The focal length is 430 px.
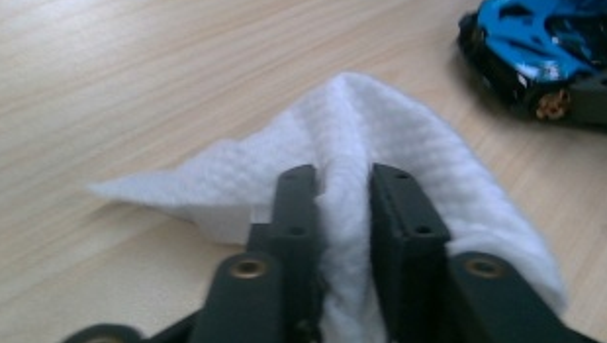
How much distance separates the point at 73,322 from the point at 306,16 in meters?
0.160

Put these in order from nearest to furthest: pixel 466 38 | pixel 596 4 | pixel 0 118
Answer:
pixel 0 118 → pixel 466 38 → pixel 596 4

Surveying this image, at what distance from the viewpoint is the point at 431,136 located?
9.8 cm

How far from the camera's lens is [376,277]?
0.083 meters

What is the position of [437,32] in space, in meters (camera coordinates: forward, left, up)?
(0.222, -0.070, 0.073)

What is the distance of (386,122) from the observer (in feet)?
0.343

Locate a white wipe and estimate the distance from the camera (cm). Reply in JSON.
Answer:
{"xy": [376, 149], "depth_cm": 10.5}

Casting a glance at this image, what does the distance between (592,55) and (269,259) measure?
18.9cm

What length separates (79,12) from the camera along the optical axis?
17.1 cm

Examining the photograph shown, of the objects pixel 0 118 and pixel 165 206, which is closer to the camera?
pixel 165 206

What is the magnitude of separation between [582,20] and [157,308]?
0.217m

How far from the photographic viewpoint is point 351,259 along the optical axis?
0.275 ft

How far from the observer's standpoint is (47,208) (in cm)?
12.3

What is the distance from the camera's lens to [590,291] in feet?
0.497

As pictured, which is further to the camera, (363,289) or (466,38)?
(466,38)

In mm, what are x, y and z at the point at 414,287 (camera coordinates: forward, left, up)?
(73, -19, -20)

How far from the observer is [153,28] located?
17.5 centimetres

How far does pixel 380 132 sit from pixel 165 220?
0.063 m
